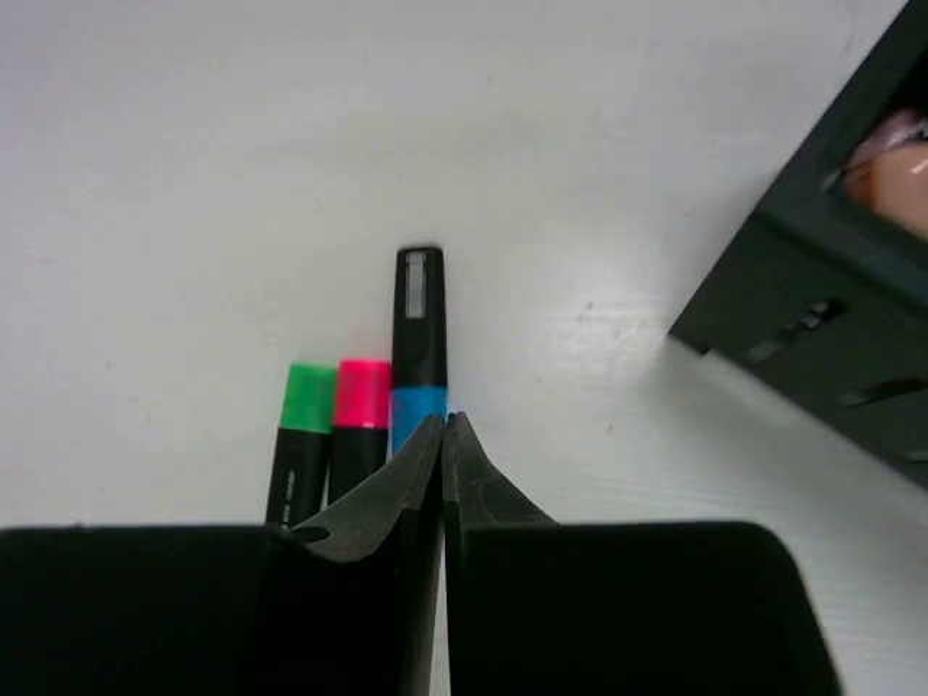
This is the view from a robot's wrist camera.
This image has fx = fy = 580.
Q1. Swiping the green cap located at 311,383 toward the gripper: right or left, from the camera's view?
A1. right

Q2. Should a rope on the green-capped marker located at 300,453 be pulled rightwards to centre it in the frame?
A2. yes

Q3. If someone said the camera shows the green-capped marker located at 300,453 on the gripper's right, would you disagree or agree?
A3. disagree

